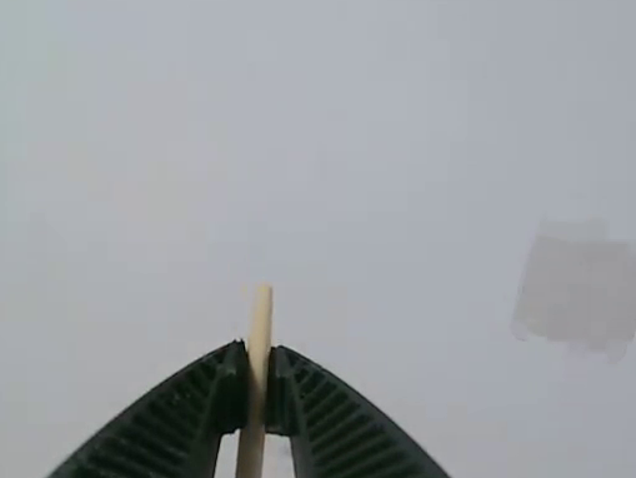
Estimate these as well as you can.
The estimated depth of the point at 506,209 from the camera is 29.1 cm.
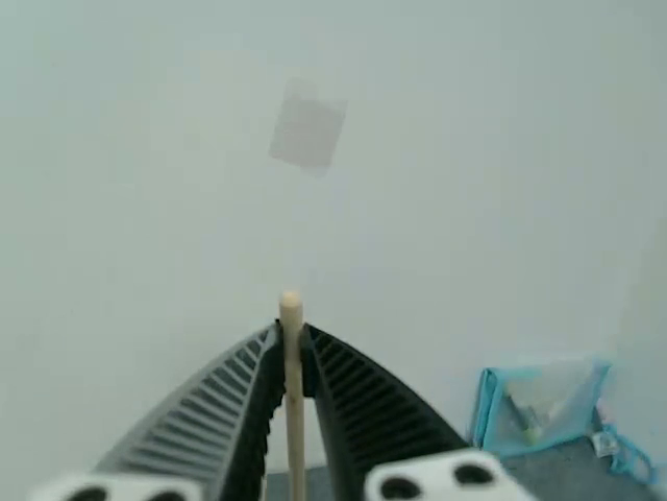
The estimated depth of the point at 125,265 from the camera is 38.3 cm.
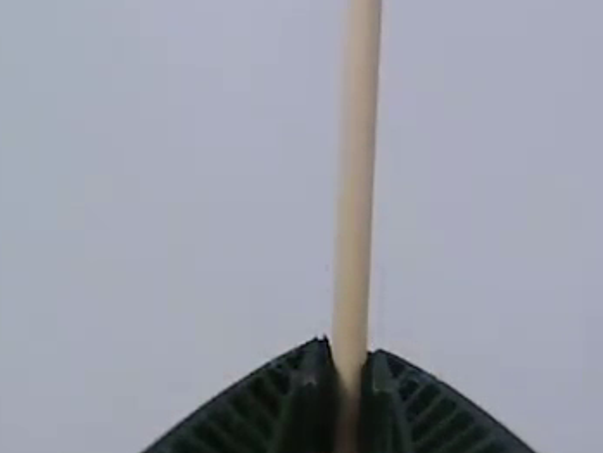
The estimated depth of the point at 68,175 from the camera is 38.9 cm.
